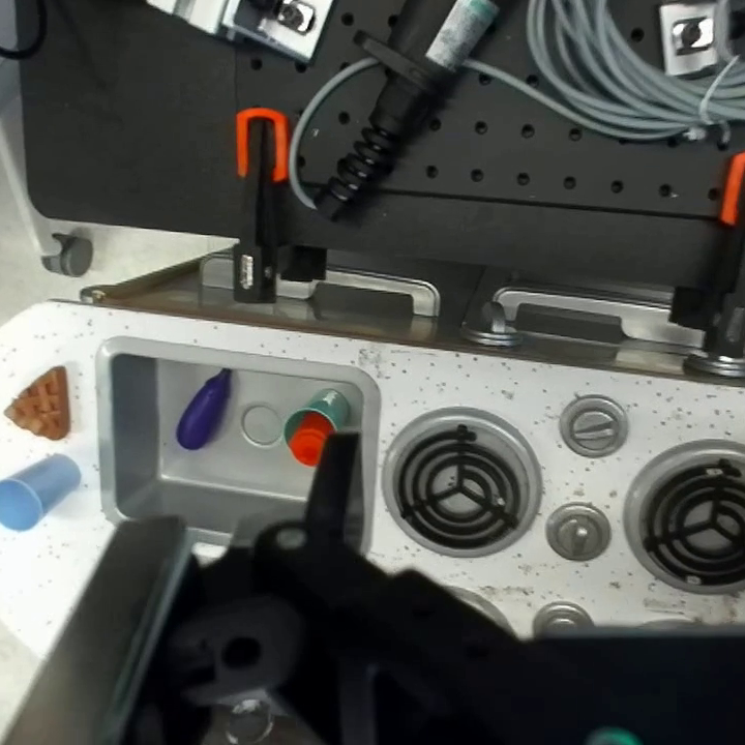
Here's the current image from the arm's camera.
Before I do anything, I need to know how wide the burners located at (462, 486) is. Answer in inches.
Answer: 4.9in
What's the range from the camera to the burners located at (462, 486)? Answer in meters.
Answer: 0.620m
